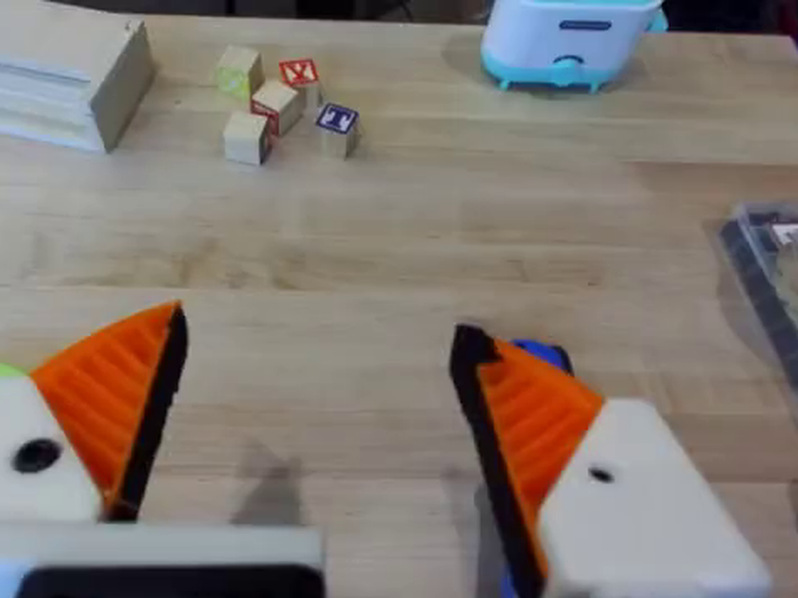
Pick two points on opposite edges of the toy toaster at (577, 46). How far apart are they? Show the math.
Actual size ≈ 12.8 cm
Opposite edges: (481, 46), (635, 46)
Apparent size = 635 - 481 = 154 px
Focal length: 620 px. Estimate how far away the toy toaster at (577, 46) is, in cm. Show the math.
Distance = focal length · actual size / apparent size = 620 · 12.8 / 154 = 51.5 cm
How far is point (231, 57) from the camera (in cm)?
53.9
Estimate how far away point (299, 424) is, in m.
0.41
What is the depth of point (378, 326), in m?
0.44
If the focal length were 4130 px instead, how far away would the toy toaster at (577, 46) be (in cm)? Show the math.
Distance = focal length · actual size / apparent size = 4130 · 12.8 / 154 = 343.3 cm
